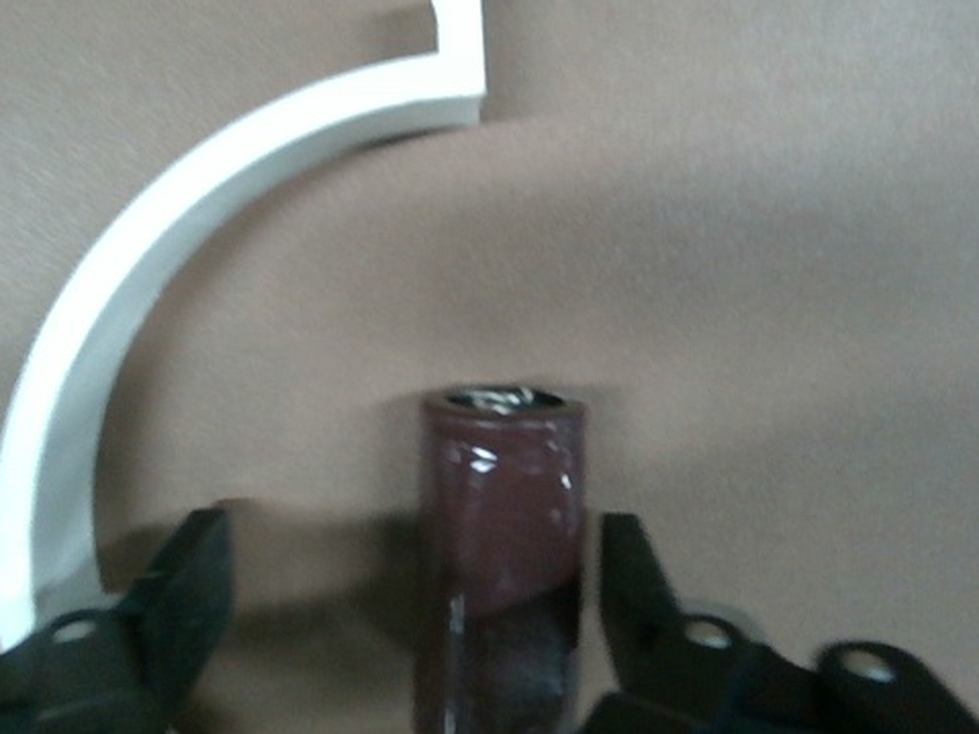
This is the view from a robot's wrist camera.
- Find the gripper displacement, left-right and up-down in the camera view, that aligns it with the white curved bracket at 109,324. No need to be exact. Reply in plain English.
- Shift 5 cm left and 6 cm up.
- For a straight-on approach to the dark brown capacitor at 503,559, what lateral and vertical repositioning does the gripper need first? No need to be exact. Reply in plain English.
- 2 cm right and 2 cm up to line up with the dark brown capacitor at 503,559.
